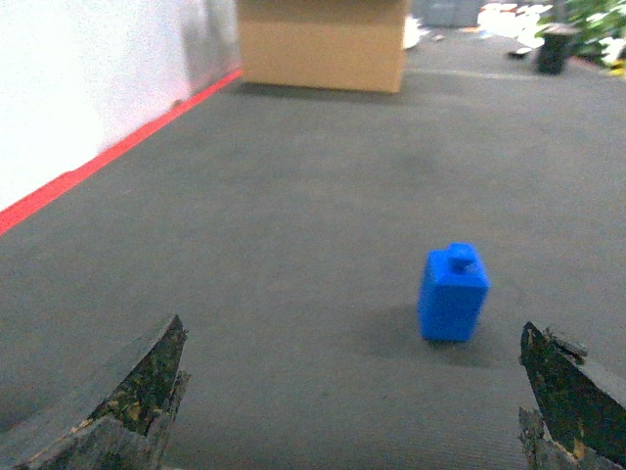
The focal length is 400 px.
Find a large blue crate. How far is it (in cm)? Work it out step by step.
Pixel: (455, 283)
Edge pixels: (421, 286), (484, 299)
Size in the image = √((484 - 421)² + (299 - 286)²) = 64 px
True size ≈ 5.4 cm
Depth = focal length × true size / size in the image = 400 × 5.4 / 64 = 33.8 cm
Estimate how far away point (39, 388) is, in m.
0.319
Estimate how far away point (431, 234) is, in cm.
50.8
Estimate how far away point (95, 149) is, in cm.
71.9
